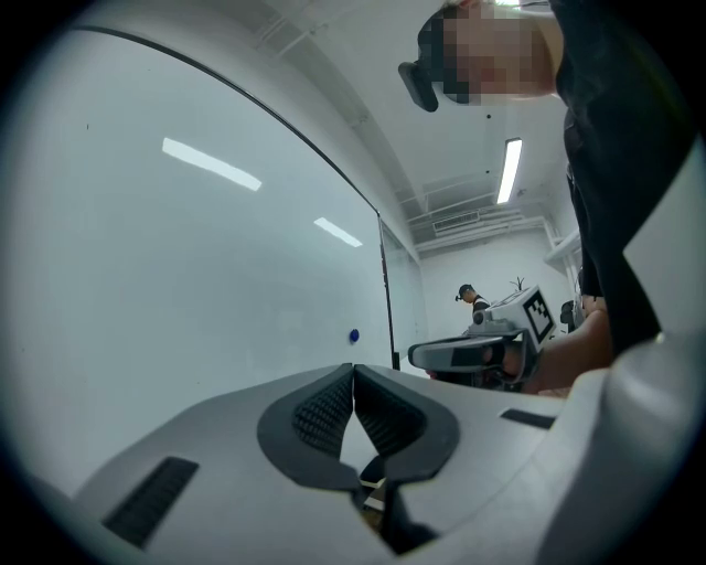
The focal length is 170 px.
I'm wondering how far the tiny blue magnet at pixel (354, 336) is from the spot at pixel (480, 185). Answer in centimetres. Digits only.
371.8

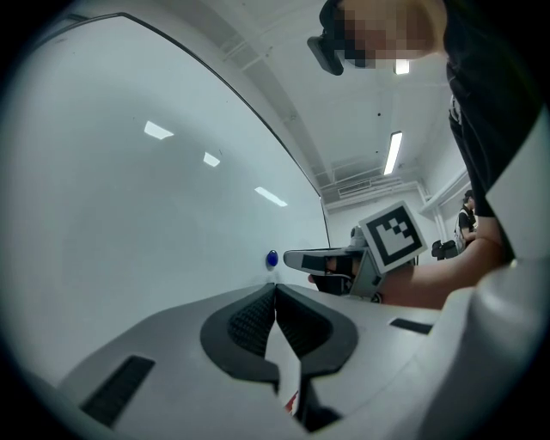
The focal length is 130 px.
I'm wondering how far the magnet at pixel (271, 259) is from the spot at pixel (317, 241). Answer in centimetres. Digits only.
39.4

